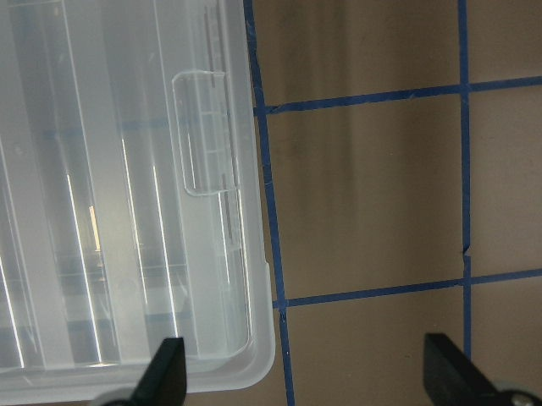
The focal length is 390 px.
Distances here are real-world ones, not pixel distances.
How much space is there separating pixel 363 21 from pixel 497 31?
15.5cm

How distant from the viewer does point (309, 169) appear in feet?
1.54

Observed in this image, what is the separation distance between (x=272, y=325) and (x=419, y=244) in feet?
0.84

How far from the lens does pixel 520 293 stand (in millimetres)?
510

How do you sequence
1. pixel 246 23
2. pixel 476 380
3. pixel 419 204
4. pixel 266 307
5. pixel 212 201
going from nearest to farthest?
1. pixel 476 380
2. pixel 266 307
3. pixel 212 201
4. pixel 246 23
5. pixel 419 204

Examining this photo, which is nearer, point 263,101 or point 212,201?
point 212,201

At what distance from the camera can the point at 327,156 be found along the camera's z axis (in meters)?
0.47

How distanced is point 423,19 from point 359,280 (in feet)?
1.03

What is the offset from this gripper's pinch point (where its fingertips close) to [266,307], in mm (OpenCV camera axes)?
(-17, 26, 156)

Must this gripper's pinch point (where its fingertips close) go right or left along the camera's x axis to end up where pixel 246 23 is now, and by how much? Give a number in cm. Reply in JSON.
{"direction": "left", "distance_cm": 4.0}

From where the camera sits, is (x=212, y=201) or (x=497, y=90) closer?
(x=212, y=201)

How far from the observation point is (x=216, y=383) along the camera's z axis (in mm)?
322

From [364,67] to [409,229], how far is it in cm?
20.2

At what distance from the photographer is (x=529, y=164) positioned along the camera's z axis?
0.48m

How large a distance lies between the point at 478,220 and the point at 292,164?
0.24m

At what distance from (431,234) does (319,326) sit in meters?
0.18

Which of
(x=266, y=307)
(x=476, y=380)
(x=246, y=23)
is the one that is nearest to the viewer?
(x=476, y=380)

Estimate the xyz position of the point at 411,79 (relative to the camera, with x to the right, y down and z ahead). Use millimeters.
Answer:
(159, -143, 453)

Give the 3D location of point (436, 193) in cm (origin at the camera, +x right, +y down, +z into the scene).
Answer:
(19.9, -1.2, 48.0)

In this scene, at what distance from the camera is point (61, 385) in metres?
0.34

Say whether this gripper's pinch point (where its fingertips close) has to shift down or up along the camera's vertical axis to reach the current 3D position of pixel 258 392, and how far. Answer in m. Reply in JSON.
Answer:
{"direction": "down", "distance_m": 0.195}

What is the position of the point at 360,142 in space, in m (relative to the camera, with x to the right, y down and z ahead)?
(0.103, -0.071, 0.464)

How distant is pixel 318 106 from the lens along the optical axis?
45.5 centimetres

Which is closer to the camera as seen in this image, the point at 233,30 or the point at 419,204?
the point at 233,30

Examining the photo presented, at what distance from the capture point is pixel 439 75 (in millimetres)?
454

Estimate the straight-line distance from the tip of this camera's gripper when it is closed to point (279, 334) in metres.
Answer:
0.36

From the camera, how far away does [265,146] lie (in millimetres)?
461
